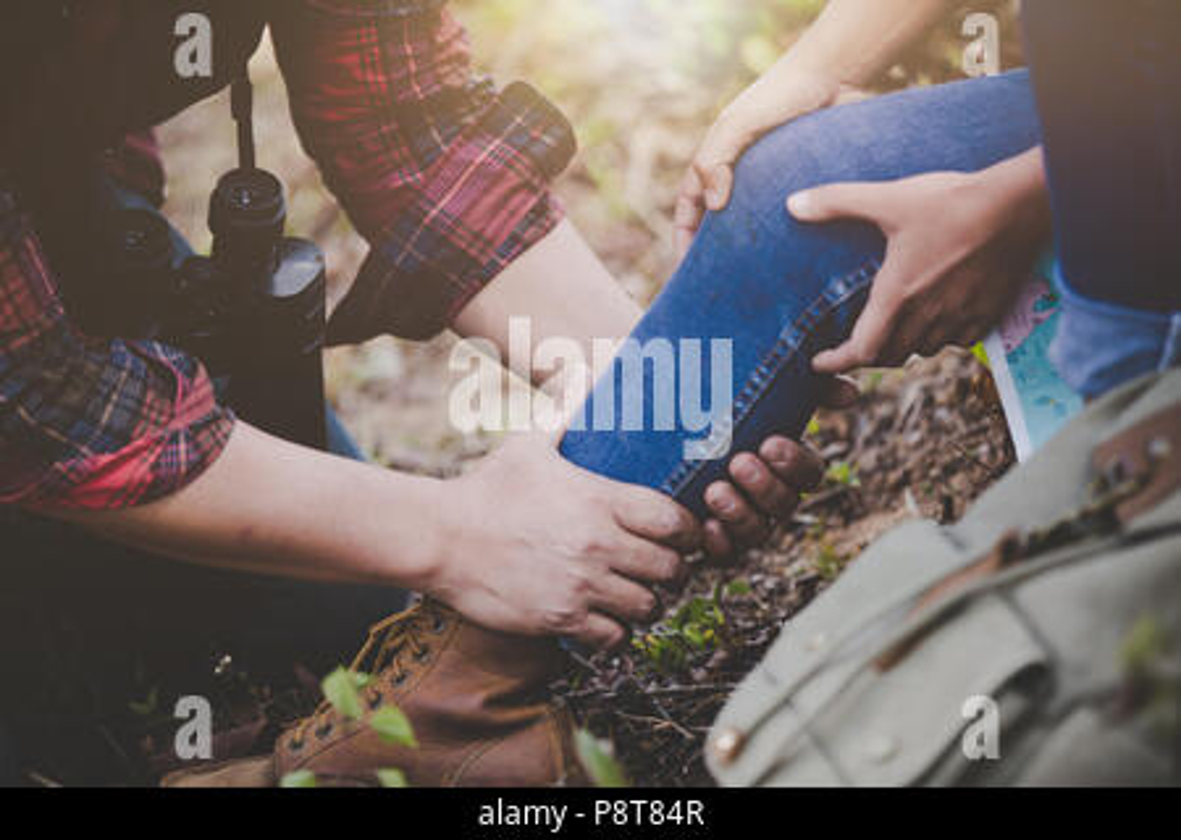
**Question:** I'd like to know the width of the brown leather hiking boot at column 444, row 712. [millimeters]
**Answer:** 110 millimeters

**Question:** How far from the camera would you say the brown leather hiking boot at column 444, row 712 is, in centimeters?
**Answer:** 93 centimeters

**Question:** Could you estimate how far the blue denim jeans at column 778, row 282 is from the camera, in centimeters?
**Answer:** 88 centimeters

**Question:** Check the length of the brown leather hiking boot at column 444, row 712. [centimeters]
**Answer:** 25 centimeters

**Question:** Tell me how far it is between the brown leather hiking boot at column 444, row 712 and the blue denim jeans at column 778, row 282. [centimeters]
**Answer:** 33 centimeters

